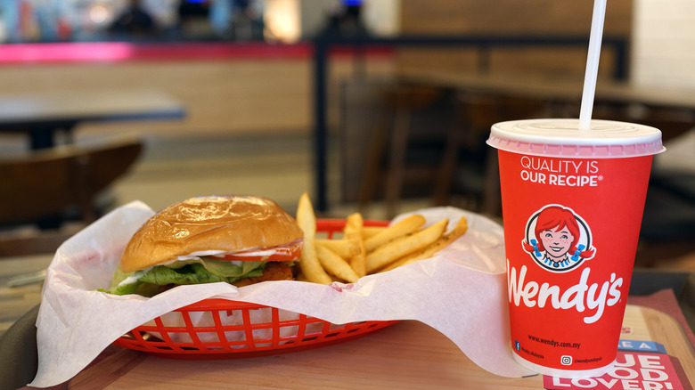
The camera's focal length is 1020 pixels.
Tell me the distance between the burger top bun at [209, 230] and the red paper cup at [571, 235]. 20.3 centimetres.
Determine the distance from the hamburger at [209, 246] to the white wax paper at [375, 297]. 9.8 centimetres.
Estimate depth: the white wax paper. 56.8 centimetres.
Guess how far the red paper cup at [571, 235] is from the lens. 53.6 centimetres.
What depth does the camera see the hamburger at? 58.0 centimetres.
